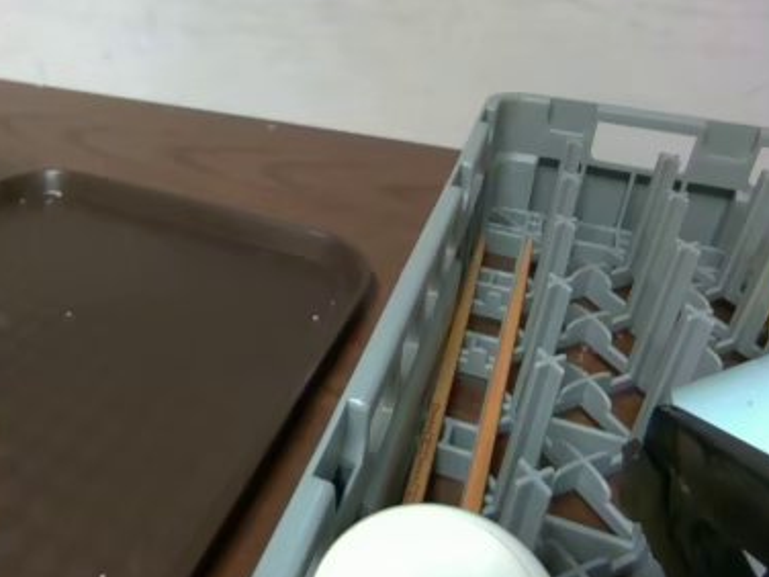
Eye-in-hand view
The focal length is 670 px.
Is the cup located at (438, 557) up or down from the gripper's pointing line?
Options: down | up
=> down
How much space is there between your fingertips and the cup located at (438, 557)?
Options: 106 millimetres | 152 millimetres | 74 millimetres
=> 74 millimetres
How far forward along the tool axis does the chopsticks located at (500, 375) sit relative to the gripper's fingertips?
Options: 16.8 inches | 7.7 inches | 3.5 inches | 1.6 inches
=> 7.7 inches
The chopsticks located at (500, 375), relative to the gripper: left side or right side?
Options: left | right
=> right
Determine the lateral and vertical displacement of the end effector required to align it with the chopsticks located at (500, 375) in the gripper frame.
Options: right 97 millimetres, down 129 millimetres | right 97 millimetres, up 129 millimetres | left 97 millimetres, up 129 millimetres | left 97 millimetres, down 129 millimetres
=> right 97 millimetres, down 129 millimetres
